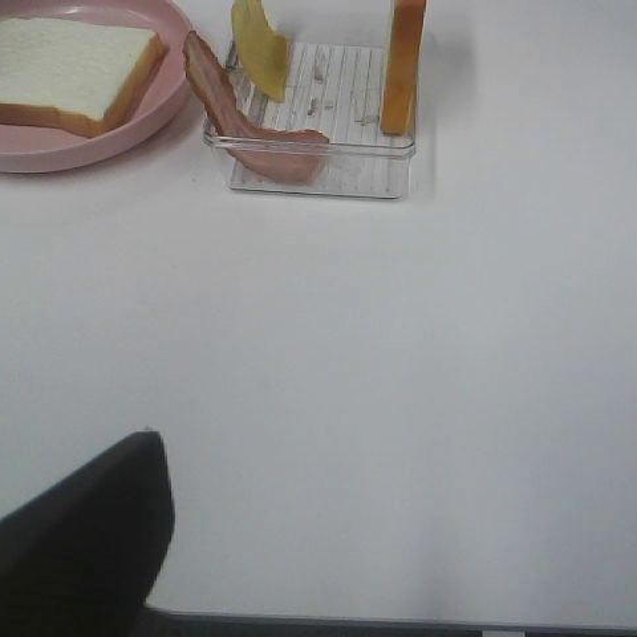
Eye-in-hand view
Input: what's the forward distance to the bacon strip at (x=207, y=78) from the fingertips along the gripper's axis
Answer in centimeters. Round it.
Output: 33
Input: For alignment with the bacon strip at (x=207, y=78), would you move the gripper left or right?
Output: left
